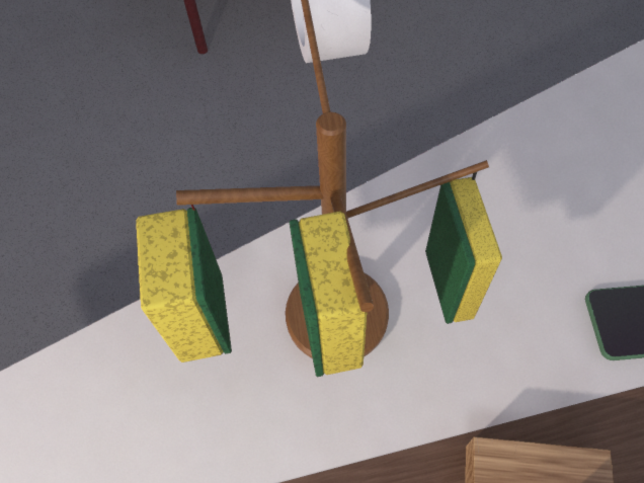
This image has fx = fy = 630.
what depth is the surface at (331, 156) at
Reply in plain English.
The surface at (331, 156) lies at roughly 0.397 m from the camera.

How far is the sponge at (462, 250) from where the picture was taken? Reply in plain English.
Relative to the camera, the sponge at (462, 250) sits at a depth of 0.439 m.

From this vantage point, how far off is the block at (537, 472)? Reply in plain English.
From the lens, the block at (537, 472) is about 0.522 m away.

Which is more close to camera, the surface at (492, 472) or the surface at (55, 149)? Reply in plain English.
Of the two, the surface at (492, 472) and the surface at (55, 149), the one nearest the camera is the surface at (492, 472).

